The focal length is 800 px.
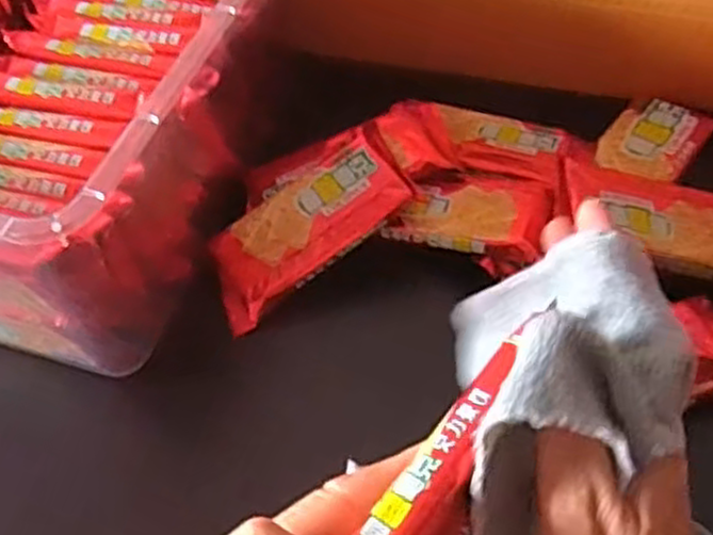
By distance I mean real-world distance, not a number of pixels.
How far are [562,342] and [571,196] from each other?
18.4 cm

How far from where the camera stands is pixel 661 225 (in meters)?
0.41

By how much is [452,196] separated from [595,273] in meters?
0.17

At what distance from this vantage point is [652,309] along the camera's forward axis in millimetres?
263

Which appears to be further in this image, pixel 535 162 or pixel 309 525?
pixel 535 162

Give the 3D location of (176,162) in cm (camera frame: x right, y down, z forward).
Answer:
(-9.1, -5.3, 39.9)

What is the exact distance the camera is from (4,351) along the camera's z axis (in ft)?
1.42

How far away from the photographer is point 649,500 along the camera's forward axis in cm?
24.4

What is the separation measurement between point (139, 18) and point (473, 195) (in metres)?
0.21

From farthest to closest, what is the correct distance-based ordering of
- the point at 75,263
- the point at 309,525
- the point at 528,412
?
the point at 75,263
the point at 309,525
the point at 528,412

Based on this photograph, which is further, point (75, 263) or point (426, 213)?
point (426, 213)

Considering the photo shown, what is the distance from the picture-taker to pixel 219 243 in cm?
43.1

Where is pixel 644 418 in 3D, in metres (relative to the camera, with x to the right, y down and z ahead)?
(0.083, 0.043, 0.240)

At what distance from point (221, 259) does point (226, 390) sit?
7.2cm

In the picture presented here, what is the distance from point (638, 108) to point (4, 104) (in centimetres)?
36.1

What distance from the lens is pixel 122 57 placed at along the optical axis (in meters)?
0.40

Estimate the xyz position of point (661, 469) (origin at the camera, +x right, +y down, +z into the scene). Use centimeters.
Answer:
(9.1, 6.0, 24.9)

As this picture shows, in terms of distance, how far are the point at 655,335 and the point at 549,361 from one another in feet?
0.15

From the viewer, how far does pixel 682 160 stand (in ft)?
1.52

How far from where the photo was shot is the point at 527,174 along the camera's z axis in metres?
0.45

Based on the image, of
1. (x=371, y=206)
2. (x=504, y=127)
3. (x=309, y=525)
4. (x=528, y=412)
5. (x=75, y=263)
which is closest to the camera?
(x=528, y=412)

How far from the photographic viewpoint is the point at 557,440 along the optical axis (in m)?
0.25
